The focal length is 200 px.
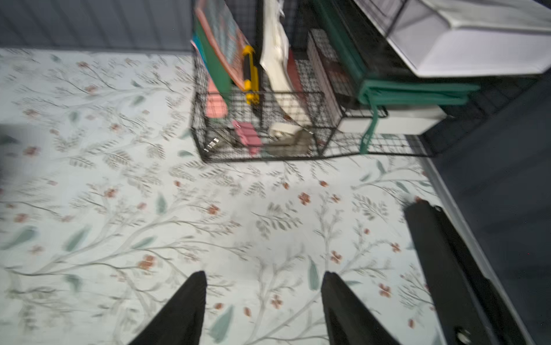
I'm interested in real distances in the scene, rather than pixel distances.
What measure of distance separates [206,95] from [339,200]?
23.3 centimetres

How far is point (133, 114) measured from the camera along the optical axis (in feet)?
1.057

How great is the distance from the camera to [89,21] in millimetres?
379

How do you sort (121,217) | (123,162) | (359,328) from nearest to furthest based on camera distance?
(359,328)
(121,217)
(123,162)

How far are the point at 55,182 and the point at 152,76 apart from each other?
0.755 feet

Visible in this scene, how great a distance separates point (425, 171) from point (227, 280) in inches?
13.68

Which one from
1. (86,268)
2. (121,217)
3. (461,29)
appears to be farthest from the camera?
(121,217)

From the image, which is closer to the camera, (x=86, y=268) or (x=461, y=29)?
(x=461, y=29)

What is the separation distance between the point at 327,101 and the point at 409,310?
26.6 centimetres

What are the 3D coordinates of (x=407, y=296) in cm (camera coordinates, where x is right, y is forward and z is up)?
(15.6, 24.2, -13.7)

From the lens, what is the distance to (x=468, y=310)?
0.210 m

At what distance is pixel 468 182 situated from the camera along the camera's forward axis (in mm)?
337

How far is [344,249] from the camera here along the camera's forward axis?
0.259m

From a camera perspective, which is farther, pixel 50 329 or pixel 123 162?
pixel 123 162

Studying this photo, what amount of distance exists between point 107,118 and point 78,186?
118 millimetres

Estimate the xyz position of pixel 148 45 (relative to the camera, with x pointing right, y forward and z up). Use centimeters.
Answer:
(-29.0, 43.0, 26.9)

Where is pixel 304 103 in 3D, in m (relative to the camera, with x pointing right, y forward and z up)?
(0.048, 0.330, 0.107)

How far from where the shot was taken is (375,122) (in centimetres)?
25.3

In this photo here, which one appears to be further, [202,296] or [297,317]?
[297,317]

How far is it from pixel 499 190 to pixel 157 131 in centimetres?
52.6

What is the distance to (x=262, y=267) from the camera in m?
0.236

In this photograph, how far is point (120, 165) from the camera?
276mm

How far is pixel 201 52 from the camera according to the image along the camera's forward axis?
0.249 meters
